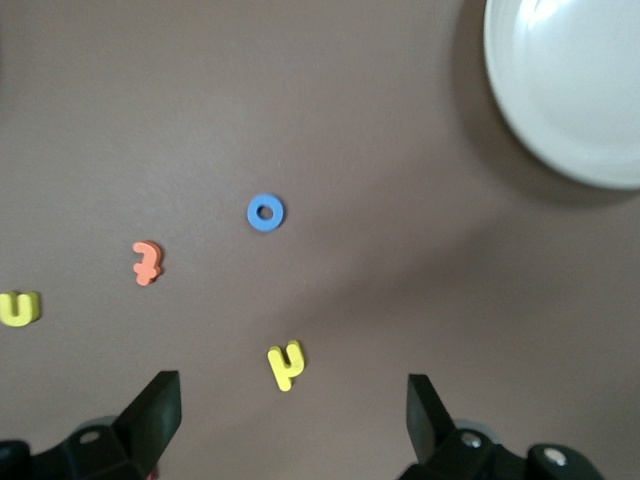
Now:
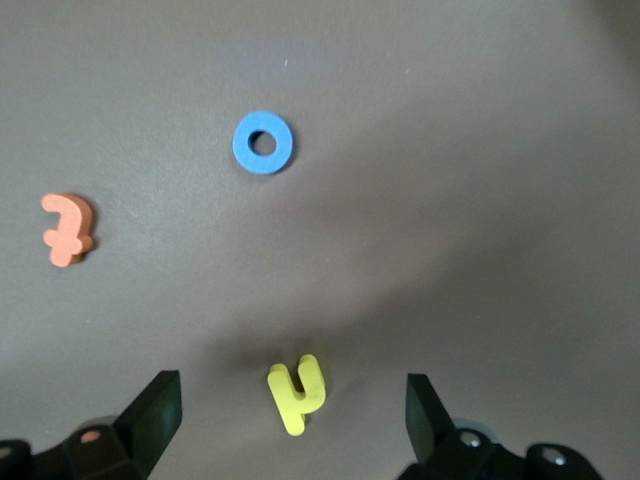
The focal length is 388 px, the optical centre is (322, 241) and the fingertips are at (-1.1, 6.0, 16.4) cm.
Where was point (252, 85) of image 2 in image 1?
[258, 177]
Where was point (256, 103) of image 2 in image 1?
[261, 188]
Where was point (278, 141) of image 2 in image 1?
[274, 211]
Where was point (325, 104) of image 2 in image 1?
[303, 188]
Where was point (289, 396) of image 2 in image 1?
[281, 366]
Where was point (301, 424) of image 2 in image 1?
[289, 383]
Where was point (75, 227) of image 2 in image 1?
[152, 261]
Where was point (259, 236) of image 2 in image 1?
[262, 267]
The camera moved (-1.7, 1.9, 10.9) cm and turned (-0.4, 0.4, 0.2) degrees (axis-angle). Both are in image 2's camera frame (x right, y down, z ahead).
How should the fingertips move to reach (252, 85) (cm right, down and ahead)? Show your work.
Same point in image 1: (258, 177)
Lens distortion: small
Corrected for the turn = (258, 177) rotated by (0.4, -0.4, -0.2) degrees = (255, 174)
Disparity in y = 174 - 85 = 89 px
Pixels from centre = 174 - 241 = -67 px
Depth = (focal length * move down - pixels from centre * move ahead) / disparity = (388 * 1.9 - (-67) * 10.9) / 89 = (737.2 - (-730.3)) / 89 = 1467.5 / 89 = 16.5 cm
Right of the camera = (x - centre x) * depth / focal length = (252 - 322) * 16.5 / 388 = -3.0 cm
Down from the camera = (y - centre y) * depth / focal length = (85 - 241) * 16.5 / 388 = -6.6 cm
From the fingertips = (right, down, depth) - fingertips = (-3.0, -6.6, 16.5) - (-1.1, 6.0, 16.4) = (-1.9, -12.6, 0.1) cm
Between the fingers? no
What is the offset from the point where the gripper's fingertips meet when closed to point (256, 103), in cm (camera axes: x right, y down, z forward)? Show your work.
Same point in image 1: (261, 188)
Lens distortion: small
Corrected for the turn = (261, 188) rotated by (0.4, -0.4, -0.2) degrees = (258, 185)
Disparity in y = 185 - 103 = 82 px
Pixels from centre = 185 - 241 = -56 px
Depth = (focal length * move down - pixels from centre * move ahead) / disparity = (388 * 1.9 - (-56) * 10.9) / 82 = (737.2 - (-610.4)) / 82 = 1347.6 / 82 = 16.4 cm
Right of the camera = (x - centre x) * depth / focal length = (256 - 322) * 16.4 / 388 = -2.8 cm
Down from the camera = (y - centre y) * depth / focal length = (103 - 241) * 16.4 / 388 = -5.8 cm
From the fingertips = (right, down, depth) - fingertips = (-2.8, -5.8, 16.4) - (-1.1, 6.0, 16.4) = (-1.7, -11.8, 0.0) cm
Between the fingers? no
